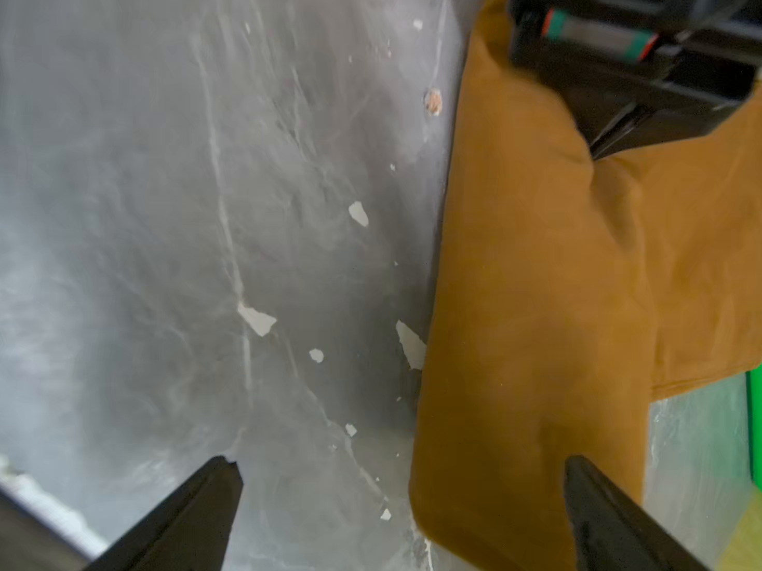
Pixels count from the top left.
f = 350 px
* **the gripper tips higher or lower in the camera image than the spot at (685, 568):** higher
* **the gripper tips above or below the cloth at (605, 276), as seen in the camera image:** below
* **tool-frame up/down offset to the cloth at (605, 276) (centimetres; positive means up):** 2.2
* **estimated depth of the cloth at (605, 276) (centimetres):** 14.6
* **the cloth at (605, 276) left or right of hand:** right
